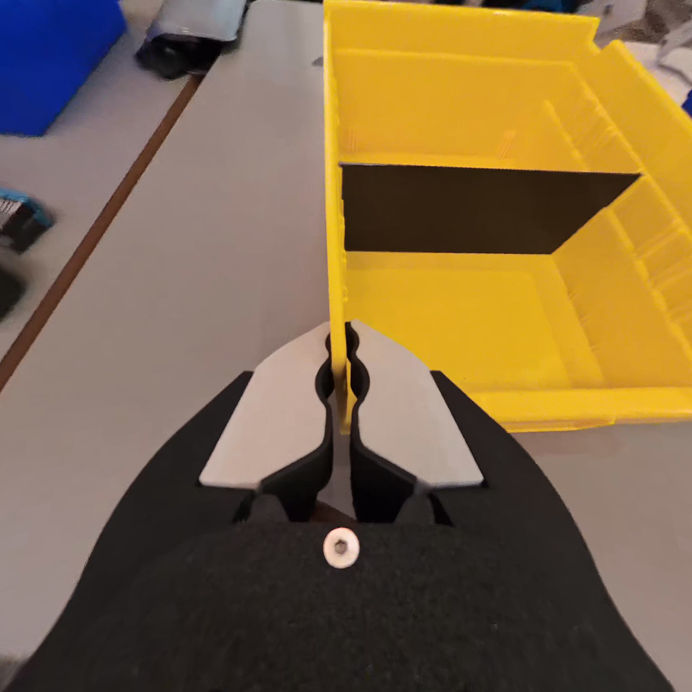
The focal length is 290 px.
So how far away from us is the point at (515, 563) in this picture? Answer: 4.8 cm
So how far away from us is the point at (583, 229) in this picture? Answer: 21.9 cm
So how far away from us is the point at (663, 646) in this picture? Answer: 15.1 cm
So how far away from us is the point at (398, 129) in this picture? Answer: 28.1 cm
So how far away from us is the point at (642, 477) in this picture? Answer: 18.5 cm
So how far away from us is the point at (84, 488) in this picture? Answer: 17.1 cm
